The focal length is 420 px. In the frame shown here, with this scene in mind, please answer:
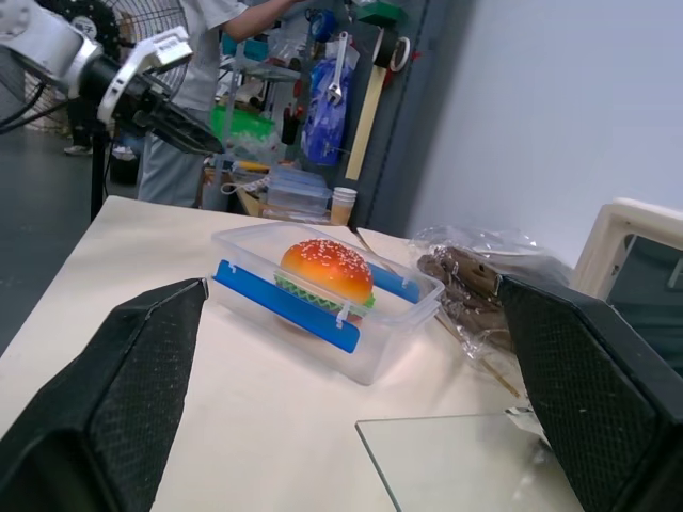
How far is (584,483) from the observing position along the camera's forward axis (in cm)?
6.9

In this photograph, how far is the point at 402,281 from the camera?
17.89 inches

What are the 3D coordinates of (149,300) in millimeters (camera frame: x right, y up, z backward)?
(-35, -9, -78)

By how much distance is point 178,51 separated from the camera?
400 millimetres

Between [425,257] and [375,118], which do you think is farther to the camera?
[375,118]

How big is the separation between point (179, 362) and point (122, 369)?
0.023 m

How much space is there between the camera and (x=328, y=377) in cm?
35.4

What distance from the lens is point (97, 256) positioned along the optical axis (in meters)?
0.444

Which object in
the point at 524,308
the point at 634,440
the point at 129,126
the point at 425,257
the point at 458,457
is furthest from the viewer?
the point at 425,257

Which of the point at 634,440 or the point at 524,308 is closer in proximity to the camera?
the point at 634,440

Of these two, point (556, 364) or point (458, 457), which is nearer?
point (556, 364)

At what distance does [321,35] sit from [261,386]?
1108mm

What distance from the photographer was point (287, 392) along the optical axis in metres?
0.325

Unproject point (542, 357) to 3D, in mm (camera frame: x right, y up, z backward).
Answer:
(41, -20, -82)

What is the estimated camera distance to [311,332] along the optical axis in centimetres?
34.3

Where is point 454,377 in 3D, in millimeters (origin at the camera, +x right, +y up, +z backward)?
(110, -114, -388)

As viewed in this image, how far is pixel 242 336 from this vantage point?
386 mm

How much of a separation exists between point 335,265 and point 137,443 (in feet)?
1.058

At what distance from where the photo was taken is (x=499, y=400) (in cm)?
36.8

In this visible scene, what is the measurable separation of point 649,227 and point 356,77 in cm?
91.9

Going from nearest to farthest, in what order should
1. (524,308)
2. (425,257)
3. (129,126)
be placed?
(524,308) < (129,126) < (425,257)

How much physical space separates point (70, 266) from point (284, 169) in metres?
0.735
